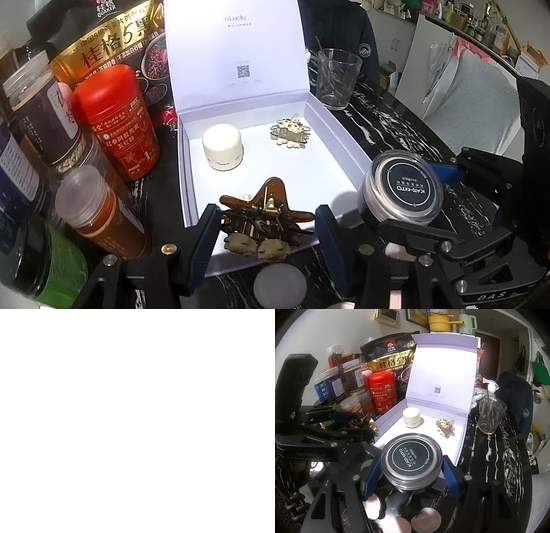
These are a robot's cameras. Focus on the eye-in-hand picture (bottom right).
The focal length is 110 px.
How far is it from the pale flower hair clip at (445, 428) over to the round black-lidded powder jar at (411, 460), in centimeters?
Roughly 20.1 cm.
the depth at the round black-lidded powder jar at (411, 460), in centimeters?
Roughly 10.0 cm from the viewpoint.
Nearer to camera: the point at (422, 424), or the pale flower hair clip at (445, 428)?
The pale flower hair clip at (445, 428) is closer.
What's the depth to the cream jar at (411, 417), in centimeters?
It's roughly 30.3 cm from the lens.
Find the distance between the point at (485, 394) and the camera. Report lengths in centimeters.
Its depth is about 48.3 cm.
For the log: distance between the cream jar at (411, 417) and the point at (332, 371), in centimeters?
It's about 28.5 cm.
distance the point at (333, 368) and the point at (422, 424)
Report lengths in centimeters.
33.9 cm
